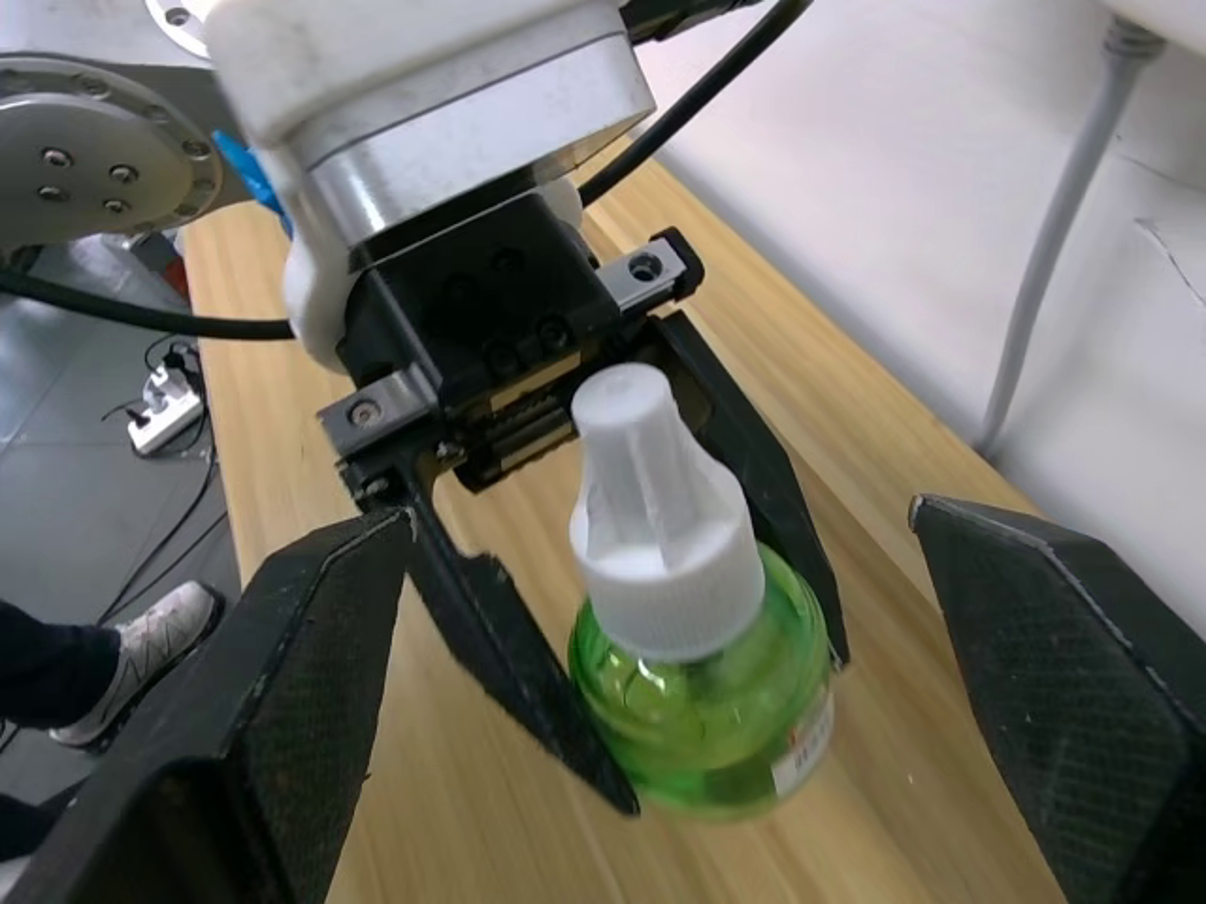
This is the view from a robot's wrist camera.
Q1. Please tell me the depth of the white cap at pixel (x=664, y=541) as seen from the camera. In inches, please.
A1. About 4.3 inches

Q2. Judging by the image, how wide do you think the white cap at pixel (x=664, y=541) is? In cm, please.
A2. About 2.8 centimetres

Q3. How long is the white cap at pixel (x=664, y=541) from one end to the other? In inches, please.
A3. About 1.9 inches

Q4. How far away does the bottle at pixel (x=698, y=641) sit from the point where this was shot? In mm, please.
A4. About 118 millimetres

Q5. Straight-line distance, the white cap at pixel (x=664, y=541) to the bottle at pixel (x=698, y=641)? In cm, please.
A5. About 2.0 centimetres

